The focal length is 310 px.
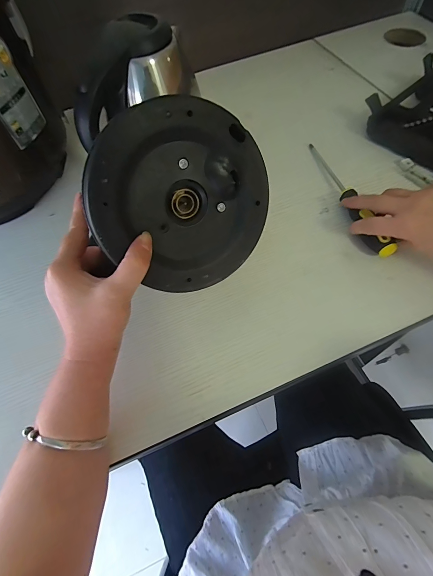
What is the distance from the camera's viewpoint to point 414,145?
0.444 meters

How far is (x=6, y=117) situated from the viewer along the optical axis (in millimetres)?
350

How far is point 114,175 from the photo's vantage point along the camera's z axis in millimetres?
218

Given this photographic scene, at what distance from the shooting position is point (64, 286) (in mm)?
236

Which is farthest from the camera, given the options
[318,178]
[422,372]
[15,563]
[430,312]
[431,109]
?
[422,372]

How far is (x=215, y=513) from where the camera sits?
438mm

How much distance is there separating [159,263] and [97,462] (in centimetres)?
17.7

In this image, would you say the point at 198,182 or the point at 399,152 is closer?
the point at 198,182

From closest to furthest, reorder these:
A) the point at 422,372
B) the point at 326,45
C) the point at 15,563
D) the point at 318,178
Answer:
the point at 15,563 → the point at 318,178 → the point at 326,45 → the point at 422,372

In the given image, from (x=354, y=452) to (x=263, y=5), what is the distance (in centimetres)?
75.6

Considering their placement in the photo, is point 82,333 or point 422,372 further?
point 422,372

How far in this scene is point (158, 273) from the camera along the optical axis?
258mm

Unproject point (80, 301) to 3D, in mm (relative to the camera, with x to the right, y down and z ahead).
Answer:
(-105, 11, 236)

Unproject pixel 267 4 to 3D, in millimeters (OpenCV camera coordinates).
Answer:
(90, -502, 543)

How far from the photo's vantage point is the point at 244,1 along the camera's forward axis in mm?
527

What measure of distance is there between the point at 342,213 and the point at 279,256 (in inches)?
4.18

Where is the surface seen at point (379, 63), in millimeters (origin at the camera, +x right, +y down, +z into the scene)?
(311, -427, 584)

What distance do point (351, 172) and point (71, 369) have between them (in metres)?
0.439

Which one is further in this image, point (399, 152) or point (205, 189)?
point (399, 152)

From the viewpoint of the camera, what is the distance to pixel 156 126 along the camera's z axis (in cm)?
21.9

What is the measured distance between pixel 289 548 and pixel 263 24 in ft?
2.484

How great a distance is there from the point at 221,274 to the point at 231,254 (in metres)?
0.021

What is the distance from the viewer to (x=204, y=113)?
0.232m
